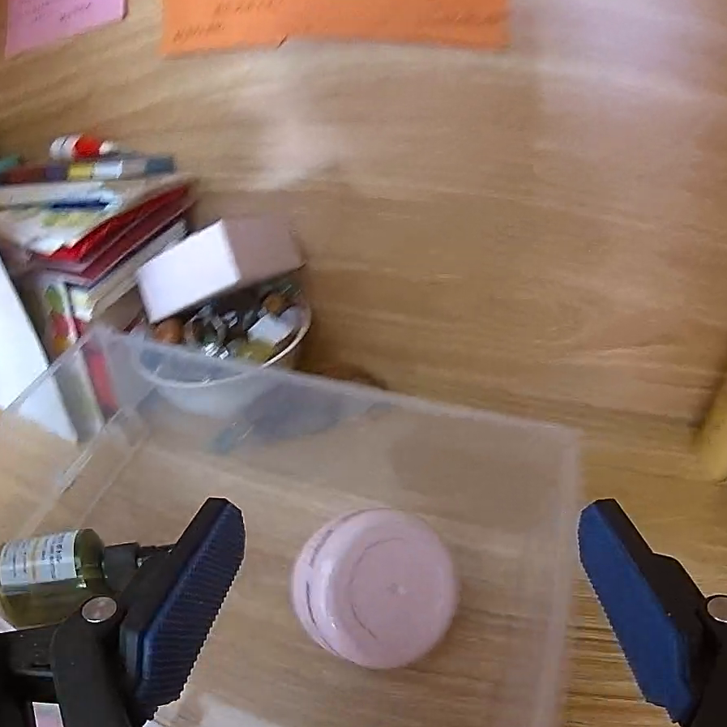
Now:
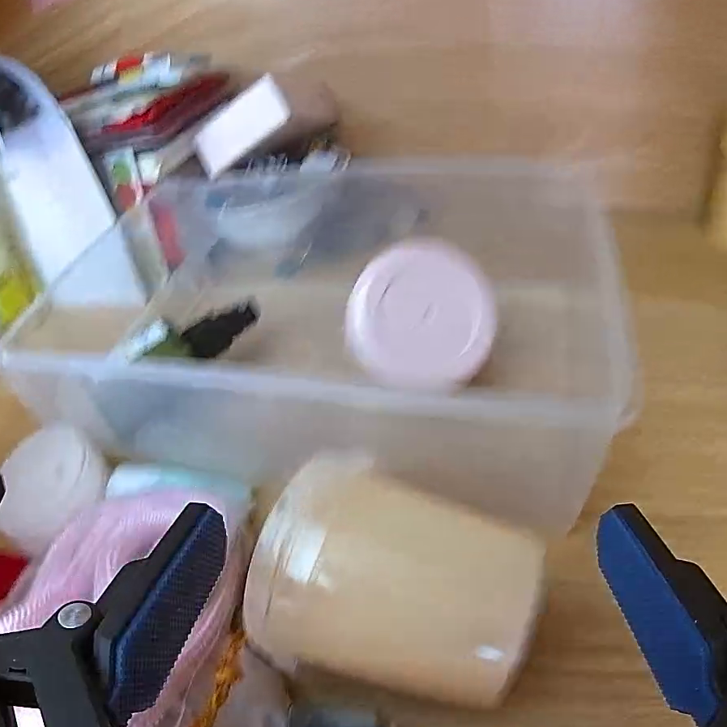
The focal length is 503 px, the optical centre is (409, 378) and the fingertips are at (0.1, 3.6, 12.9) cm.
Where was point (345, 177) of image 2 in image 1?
[290, 380]
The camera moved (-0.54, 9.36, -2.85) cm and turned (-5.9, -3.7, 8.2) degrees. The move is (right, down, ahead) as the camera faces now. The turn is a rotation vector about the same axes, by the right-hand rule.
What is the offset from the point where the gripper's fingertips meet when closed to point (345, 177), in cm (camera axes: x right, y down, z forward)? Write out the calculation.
Match in image 1: (290, 380)
Lens distortion: too large to triangulate
Depth by eye ≈ 25.3 cm
Right of the camera ≈ -3.4 cm
Down from the camera ≈ -10.8 cm
From the fingertips = (right, down, depth) - fingertips = (-3.4, -10.8, 25.3) - (0.1, 3.6, 12.9) = (-3.5, -14.4, 12.4) cm
Is that point where the fingertips would close? no
